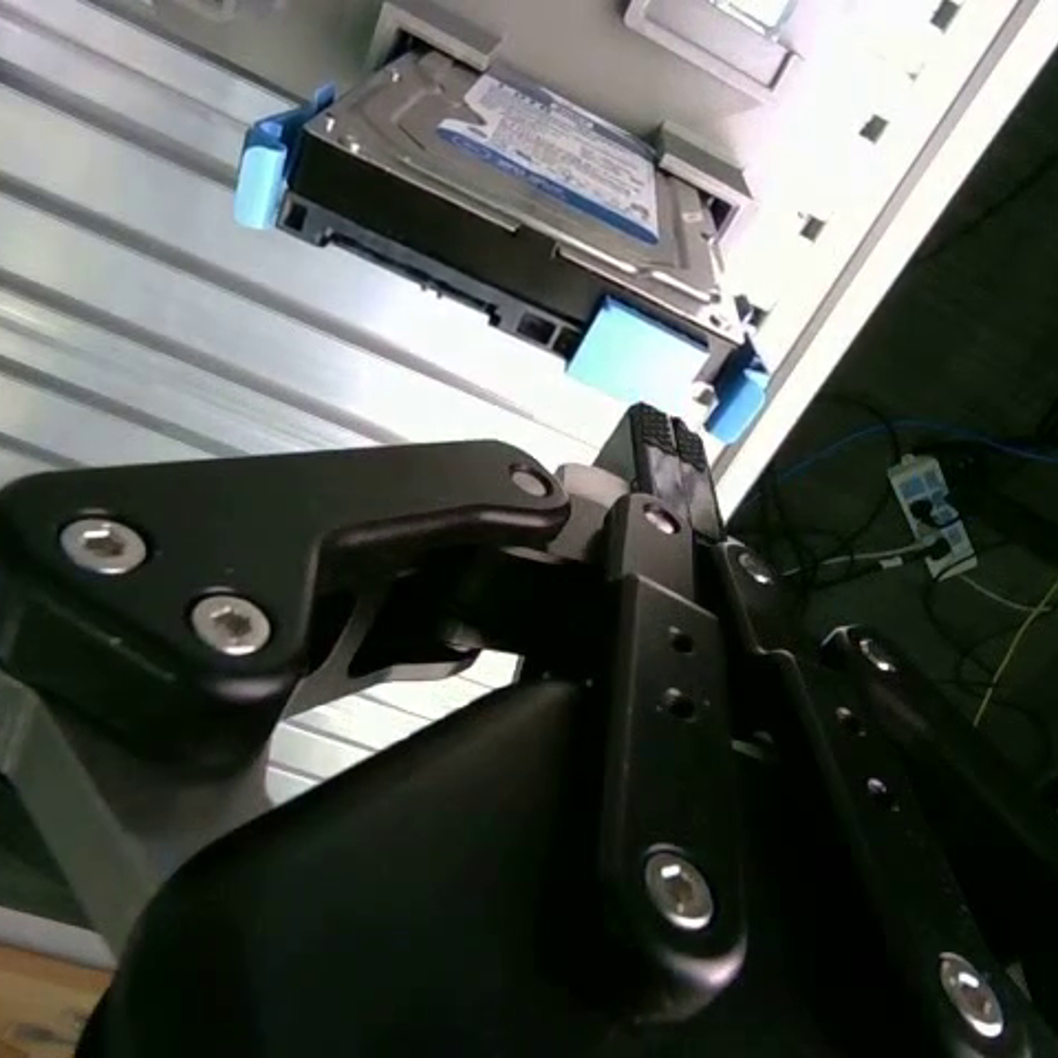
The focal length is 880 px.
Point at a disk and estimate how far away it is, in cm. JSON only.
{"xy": [525, 166], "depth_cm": 21.1}
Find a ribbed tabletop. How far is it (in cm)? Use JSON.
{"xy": [98, 307], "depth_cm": 35.3}
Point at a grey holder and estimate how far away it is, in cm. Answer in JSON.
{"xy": [699, 170], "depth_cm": 28.0}
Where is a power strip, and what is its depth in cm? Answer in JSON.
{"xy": [922, 516], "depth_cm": 136.2}
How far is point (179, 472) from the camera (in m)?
0.083
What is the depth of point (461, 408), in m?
0.377
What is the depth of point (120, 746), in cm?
7.0
